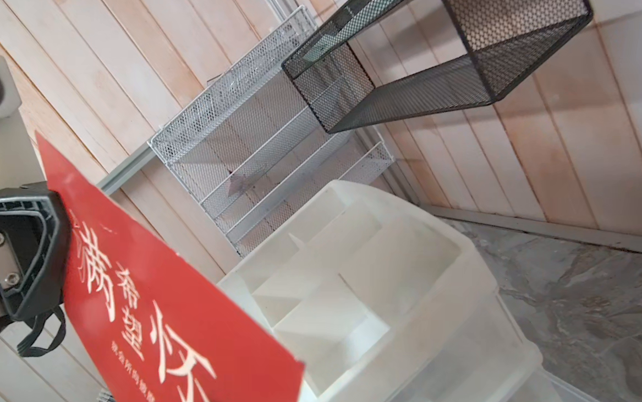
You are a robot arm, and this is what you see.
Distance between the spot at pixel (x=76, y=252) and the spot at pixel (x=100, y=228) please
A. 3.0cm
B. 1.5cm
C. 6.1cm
A. 3.0cm
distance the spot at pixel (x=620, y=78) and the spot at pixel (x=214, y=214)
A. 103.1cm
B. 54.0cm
B. 54.0cm
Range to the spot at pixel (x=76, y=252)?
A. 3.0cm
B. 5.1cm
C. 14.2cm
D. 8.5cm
C. 14.2cm
